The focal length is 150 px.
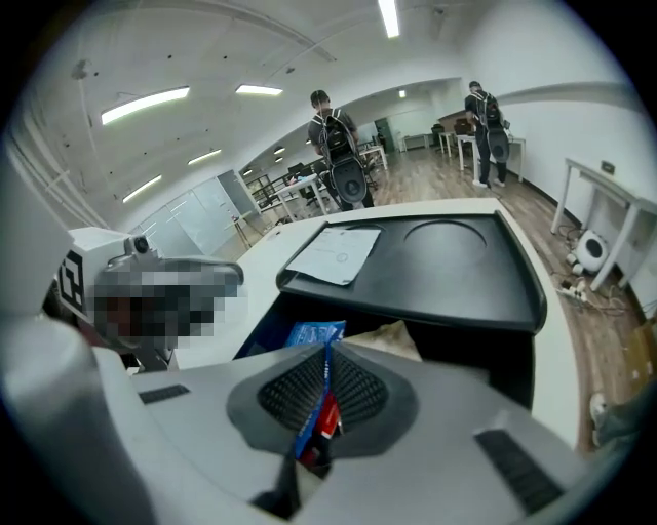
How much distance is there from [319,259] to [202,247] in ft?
19.65

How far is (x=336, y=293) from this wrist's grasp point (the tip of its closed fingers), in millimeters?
45

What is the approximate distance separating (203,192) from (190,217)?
1052mm

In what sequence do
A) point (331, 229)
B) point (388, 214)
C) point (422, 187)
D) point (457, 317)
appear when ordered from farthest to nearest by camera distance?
point (422, 187) > point (388, 214) > point (331, 229) > point (457, 317)

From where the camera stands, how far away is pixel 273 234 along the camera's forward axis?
609 mm

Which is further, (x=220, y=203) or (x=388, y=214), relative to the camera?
(x=220, y=203)

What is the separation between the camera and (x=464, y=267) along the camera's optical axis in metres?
0.11

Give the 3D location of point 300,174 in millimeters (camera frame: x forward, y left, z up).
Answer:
(2654, 555, 1725)

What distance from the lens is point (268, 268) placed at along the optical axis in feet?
1.30

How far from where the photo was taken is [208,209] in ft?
14.65

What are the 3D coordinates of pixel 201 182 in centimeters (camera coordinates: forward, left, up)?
(413.7, 449.3, 296.4)

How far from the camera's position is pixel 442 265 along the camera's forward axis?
11.7cm

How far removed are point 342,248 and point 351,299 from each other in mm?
70

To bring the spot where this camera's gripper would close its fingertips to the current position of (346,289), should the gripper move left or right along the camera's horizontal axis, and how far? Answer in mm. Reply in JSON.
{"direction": "right", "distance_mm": 22}

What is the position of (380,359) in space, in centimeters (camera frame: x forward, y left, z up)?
(7.5, -2.8, -5.1)

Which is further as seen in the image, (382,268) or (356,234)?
(356,234)

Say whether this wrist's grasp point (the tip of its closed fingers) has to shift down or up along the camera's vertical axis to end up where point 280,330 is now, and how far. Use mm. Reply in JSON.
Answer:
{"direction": "down", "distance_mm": 27}

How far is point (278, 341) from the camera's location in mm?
176

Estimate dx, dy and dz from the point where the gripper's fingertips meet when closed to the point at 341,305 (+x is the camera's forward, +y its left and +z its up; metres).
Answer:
(0.027, -0.017, 0.019)

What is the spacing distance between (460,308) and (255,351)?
0.20 meters

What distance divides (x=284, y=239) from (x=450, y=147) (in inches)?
235.84

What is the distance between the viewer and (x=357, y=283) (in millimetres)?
140

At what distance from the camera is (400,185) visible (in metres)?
2.70

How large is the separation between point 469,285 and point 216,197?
263.04 inches

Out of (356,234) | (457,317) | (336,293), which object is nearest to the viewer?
(457,317)

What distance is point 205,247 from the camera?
4.43m

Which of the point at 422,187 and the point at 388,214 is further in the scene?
the point at 422,187
